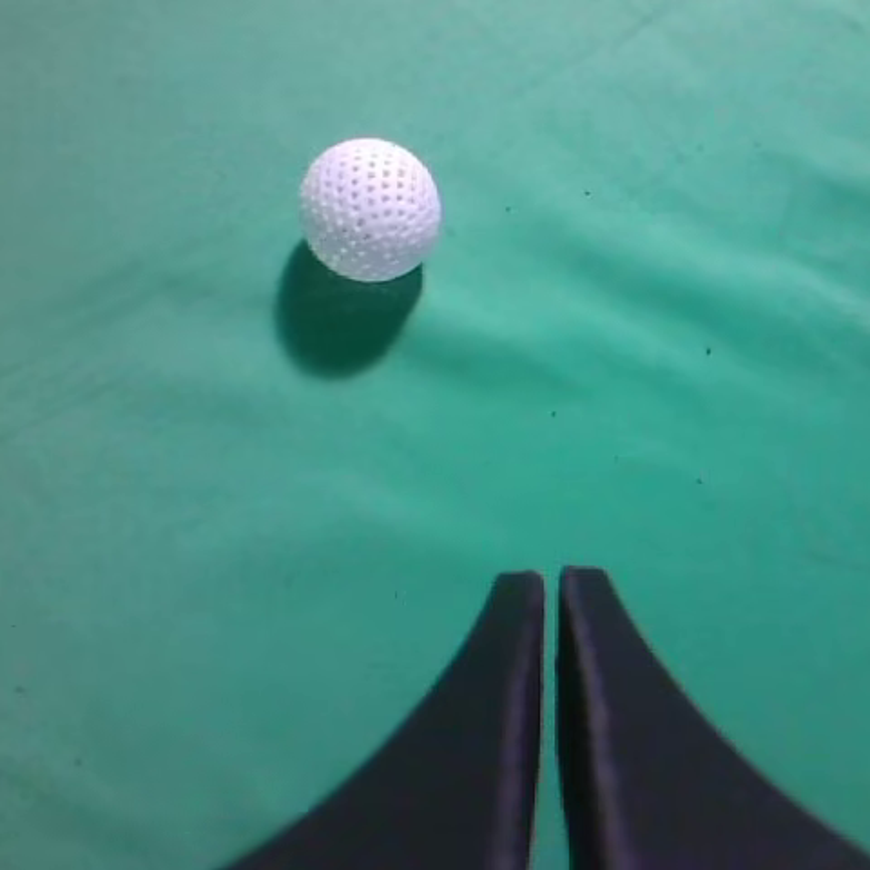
[request] gripper aperture needed for the ball?
[reply] about 3.9 cm
[request] So how far away from us is the ball in this picture?
[reply] about 24.4 cm
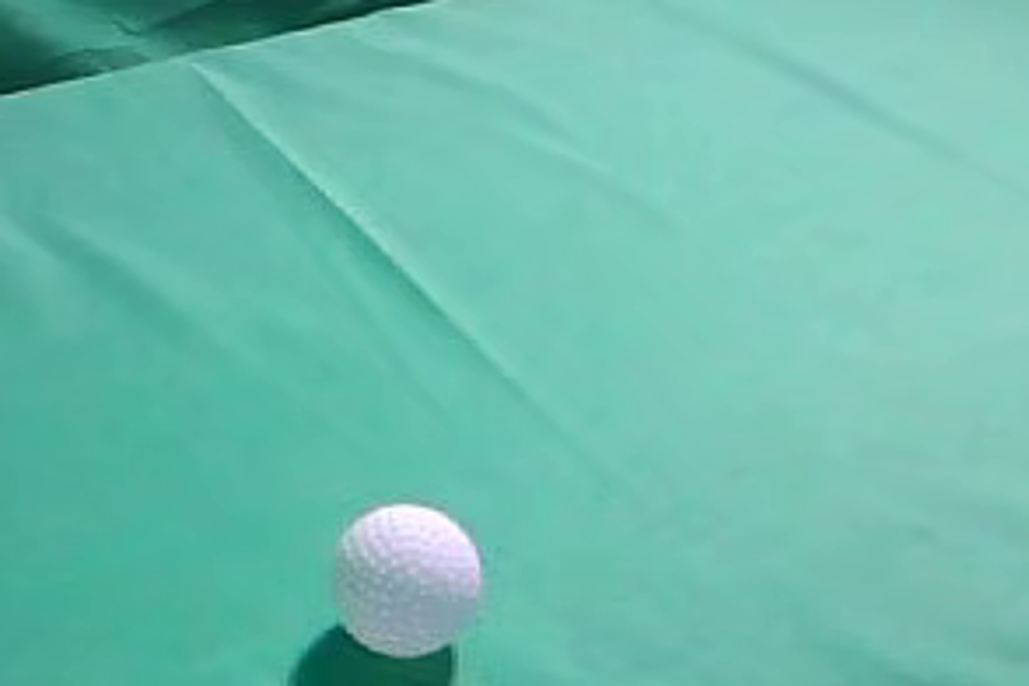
[request] So how far away from us is the ball in this picture?
[reply] about 43.9 cm
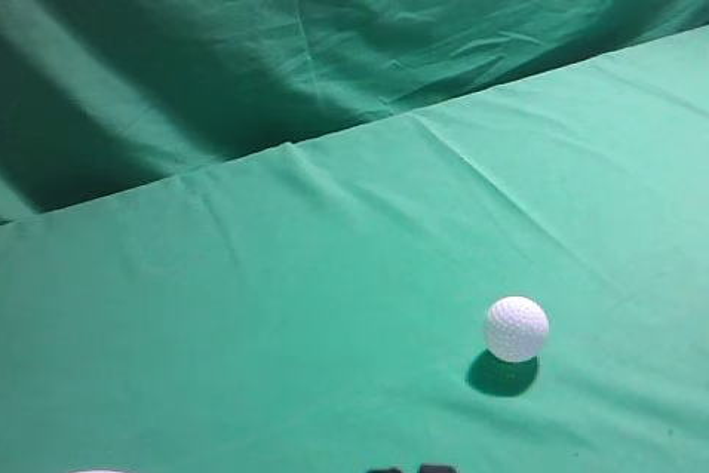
[request] So how far away from us is the ball in this picture?
[reply] about 43.0 cm
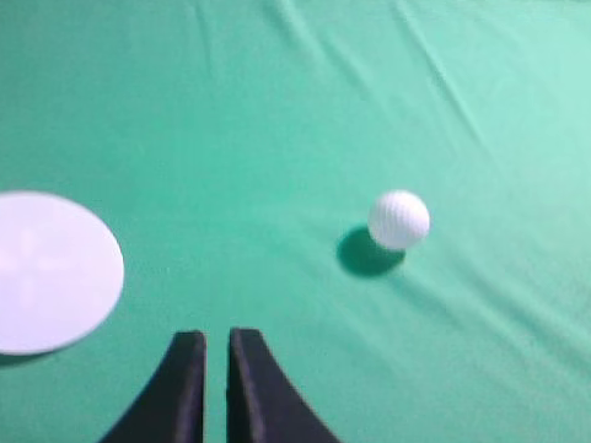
[request] So how far away from us is the white round plate seen at (20,269) in this picture?
[reply] about 37.4 cm
